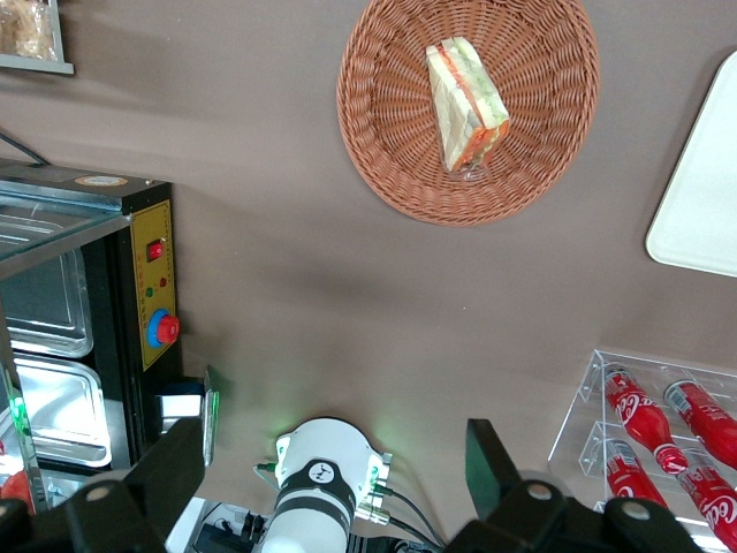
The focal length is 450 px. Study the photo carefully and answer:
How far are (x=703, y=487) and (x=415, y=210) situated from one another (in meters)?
0.51

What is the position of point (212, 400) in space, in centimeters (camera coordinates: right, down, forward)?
(-25.6, 19.0, 71.7)

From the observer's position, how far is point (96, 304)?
57.5 centimetres

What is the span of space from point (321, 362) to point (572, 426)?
1.372ft

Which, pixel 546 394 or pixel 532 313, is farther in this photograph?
pixel 546 394

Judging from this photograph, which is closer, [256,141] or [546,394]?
[256,141]

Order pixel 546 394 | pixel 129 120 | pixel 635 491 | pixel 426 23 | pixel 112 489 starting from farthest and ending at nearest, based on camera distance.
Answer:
pixel 546 394
pixel 129 120
pixel 635 491
pixel 426 23
pixel 112 489

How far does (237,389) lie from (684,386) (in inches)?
27.70

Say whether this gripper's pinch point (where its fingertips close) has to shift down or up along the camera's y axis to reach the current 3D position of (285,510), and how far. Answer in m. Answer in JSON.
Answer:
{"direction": "down", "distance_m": 0.258}

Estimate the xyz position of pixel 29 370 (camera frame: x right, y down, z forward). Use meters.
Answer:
(-0.513, 0.132, 0.665)

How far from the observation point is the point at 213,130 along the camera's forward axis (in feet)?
1.98

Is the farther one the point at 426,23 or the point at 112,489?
the point at 426,23

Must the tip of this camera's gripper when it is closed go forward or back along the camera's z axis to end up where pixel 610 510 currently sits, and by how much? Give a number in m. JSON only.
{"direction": "back", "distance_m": 0.066}

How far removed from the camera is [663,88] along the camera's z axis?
528 millimetres

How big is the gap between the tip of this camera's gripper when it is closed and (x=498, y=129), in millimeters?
383

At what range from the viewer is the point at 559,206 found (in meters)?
0.59

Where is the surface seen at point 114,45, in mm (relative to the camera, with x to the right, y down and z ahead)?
(-334, -308, 576)

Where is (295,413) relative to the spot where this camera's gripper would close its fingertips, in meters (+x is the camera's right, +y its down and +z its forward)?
(-0.119, 0.172, 0.605)

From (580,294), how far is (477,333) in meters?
0.16

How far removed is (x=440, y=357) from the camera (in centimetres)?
69.7

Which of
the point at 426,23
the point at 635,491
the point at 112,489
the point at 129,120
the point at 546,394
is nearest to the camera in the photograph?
the point at 112,489

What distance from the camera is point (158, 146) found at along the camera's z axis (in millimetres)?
619

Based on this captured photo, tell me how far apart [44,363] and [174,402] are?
19.0cm

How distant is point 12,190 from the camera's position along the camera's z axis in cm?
53.8

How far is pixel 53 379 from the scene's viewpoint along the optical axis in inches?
26.37

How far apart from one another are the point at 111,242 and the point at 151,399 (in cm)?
26.5

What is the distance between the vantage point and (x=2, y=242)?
1.378ft
